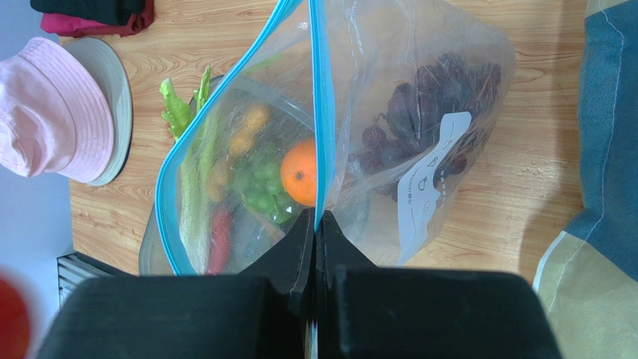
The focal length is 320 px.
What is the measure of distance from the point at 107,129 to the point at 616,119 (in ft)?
2.11

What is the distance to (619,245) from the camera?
0.20 metres

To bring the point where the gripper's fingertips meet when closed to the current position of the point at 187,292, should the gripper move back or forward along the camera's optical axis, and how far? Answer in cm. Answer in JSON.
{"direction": "back", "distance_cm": 11.6}

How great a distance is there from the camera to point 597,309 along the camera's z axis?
199 mm

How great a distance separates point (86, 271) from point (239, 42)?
2.001ft

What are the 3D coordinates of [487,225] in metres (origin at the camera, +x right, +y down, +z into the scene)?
(0.171, 0.047, 0.317)

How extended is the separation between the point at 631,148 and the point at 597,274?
3.19 inches

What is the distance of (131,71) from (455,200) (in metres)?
0.54

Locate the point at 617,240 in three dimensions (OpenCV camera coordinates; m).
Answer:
(0.189, 0.038, 0.198)

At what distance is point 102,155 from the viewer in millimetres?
553

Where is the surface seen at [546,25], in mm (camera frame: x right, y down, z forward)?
(201, -133, 276)

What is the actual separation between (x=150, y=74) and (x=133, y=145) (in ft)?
0.43

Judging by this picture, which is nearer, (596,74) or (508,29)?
(596,74)

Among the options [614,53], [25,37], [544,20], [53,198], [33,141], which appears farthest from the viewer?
[53,198]

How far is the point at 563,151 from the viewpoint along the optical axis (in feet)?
0.92

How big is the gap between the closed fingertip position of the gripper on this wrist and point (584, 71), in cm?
21.8

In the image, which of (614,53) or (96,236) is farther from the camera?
(96,236)

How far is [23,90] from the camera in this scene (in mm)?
462

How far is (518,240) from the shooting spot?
30.6 centimetres

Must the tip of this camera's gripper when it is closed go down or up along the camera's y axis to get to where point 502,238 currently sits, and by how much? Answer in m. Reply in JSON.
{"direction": "down", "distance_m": 0.042}

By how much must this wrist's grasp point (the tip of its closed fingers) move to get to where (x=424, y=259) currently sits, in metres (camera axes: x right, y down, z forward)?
(0.120, 0.071, 0.201)

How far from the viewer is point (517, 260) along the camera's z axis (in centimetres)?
30.8

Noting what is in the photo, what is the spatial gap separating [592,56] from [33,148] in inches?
26.43

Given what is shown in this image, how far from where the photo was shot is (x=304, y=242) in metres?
0.10

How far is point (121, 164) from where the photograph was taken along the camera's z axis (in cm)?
57.4

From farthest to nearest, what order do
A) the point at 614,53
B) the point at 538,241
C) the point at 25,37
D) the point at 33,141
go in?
the point at 25,37
the point at 33,141
the point at 538,241
the point at 614,53
